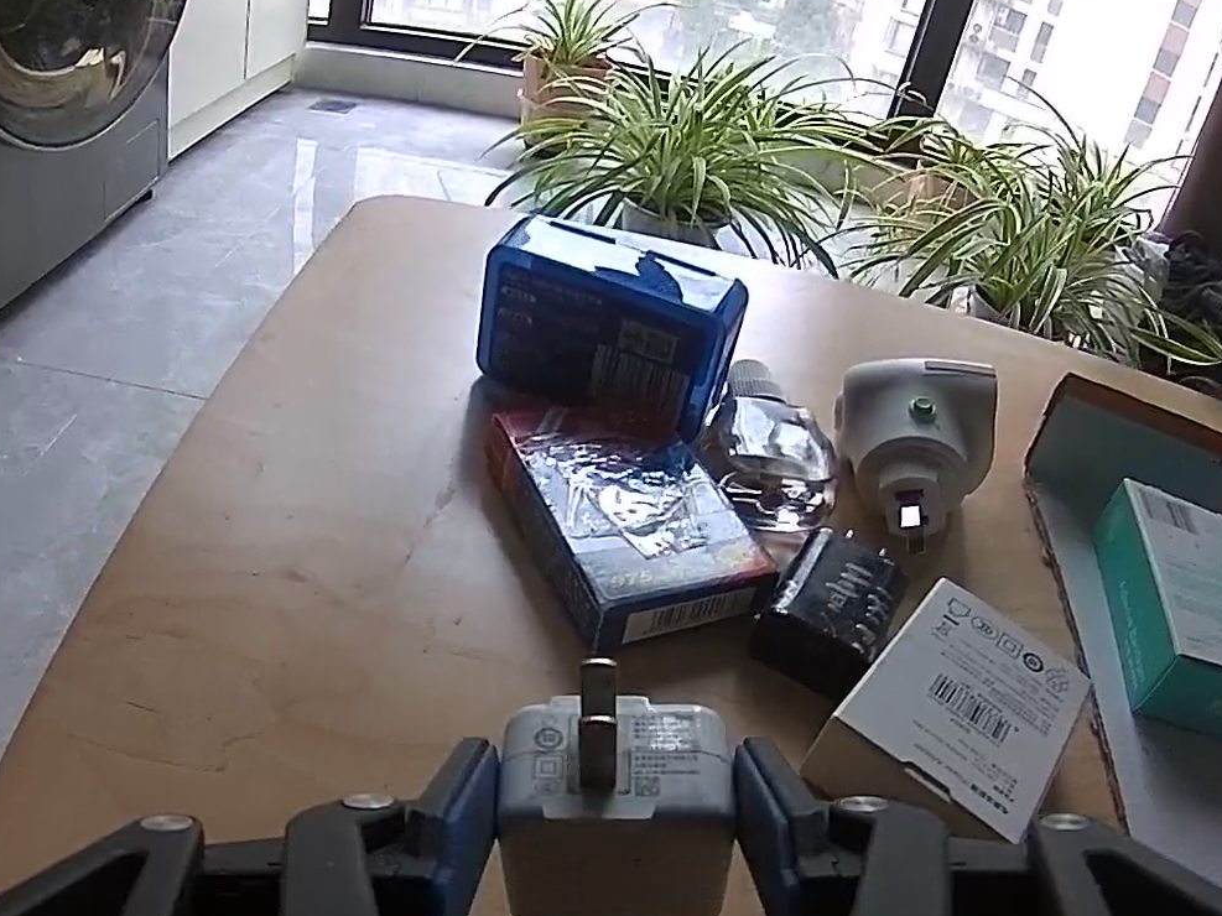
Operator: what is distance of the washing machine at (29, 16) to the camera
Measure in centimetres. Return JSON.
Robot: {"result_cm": 70.9}
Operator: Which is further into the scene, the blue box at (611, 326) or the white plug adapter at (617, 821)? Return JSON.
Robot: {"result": "blue box"}
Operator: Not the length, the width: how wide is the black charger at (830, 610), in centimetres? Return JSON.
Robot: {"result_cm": 3.4}
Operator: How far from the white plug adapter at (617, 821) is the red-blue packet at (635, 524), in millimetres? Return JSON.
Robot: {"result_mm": 141}
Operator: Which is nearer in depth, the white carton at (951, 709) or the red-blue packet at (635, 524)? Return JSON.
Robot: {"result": "white carton"}
